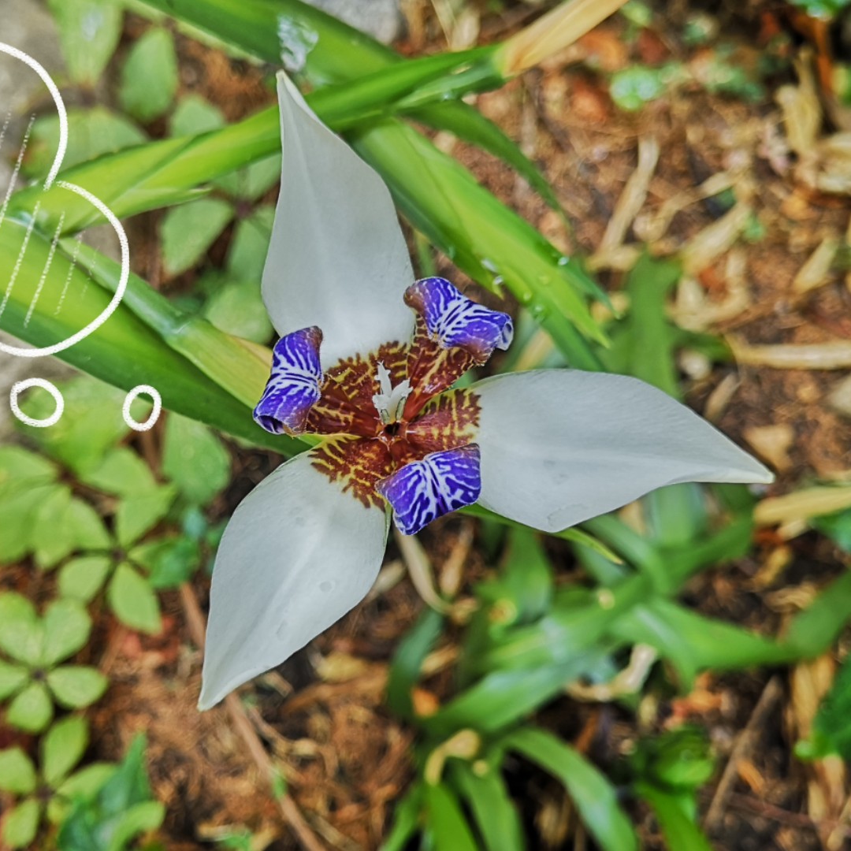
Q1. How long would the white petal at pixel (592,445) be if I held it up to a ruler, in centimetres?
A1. It measures roughly 5.2 centimeters.

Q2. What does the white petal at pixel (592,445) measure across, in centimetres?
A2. Just about 2.6 centimeters.

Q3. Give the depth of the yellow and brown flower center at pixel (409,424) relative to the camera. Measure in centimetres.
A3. 22.1 centimeters from the camera.

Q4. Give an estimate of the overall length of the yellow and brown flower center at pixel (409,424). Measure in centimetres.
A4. I'd put the yellow and brown flower center at pixel (409,424) at 3.5 centimeters.

